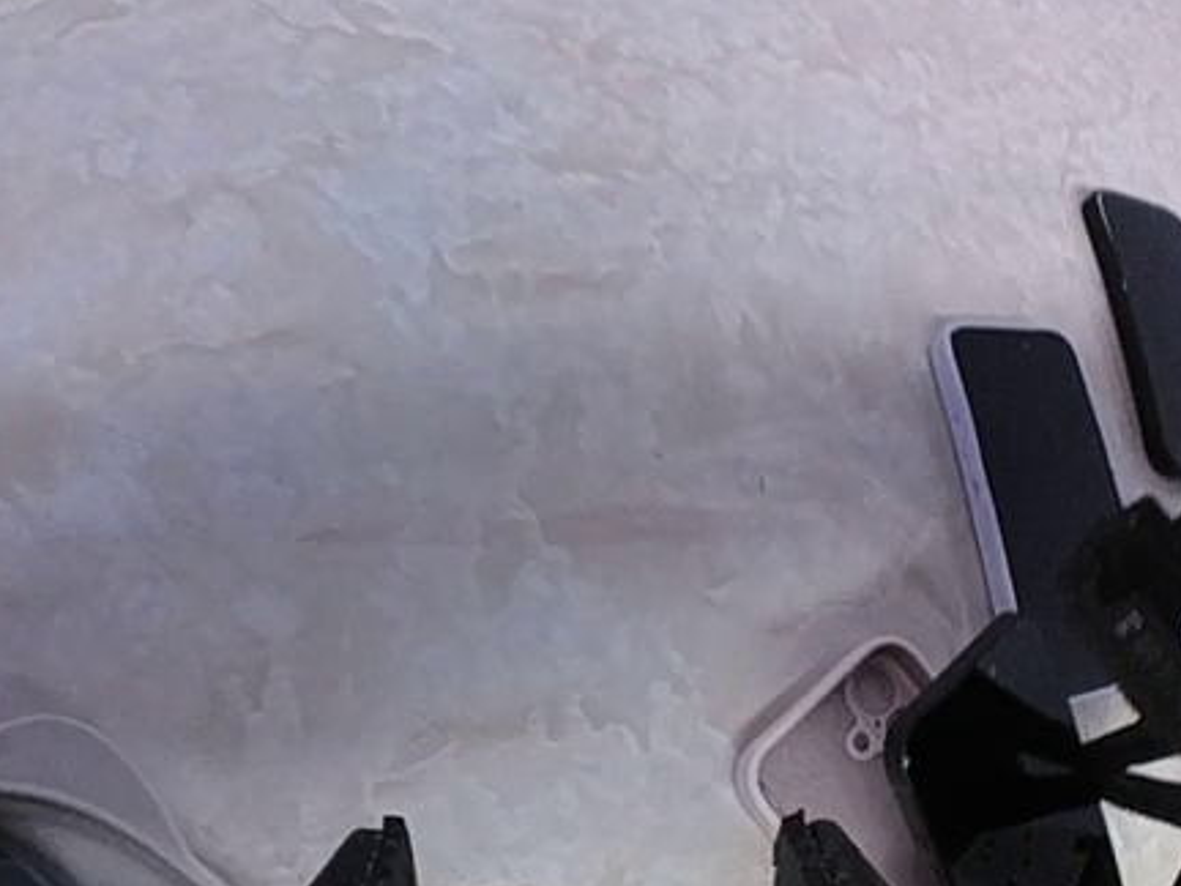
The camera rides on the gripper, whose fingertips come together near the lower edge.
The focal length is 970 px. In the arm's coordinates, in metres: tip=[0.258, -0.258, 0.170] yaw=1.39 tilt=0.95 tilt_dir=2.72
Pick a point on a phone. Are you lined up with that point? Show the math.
Phone: pixel (1155, 277)
Going straight down, the gripper lands at: (405, 845)
Gap right in the image: about 0.341 m
Gap up in the image: about 0.229 m
Image right, in the arm's axes = (cos(yaw), sin(yaw)) = (cos(1.39), sin(1.39)) = (0.180, 0.984)
Image up, in the arm's axes = (-sin(yaw), cos(yaw)) = (-0.984, 0.180)
Move = gap right * image right + gap up * image up = 0.341 * (0.180, 0.984) + 0.229 * (-0.984, 0.180) = (-0.164, 0.377) m
New position = tip + move = (0.258, -0.258) + (-0.164, 0.377) = (0.094, 0.119) m
Distance to move = sqrt((-0.164)^2 + 0.377^2) = 0.411 m
Lined up (within 0.02 m)? 0.411 >= 0.02, so no
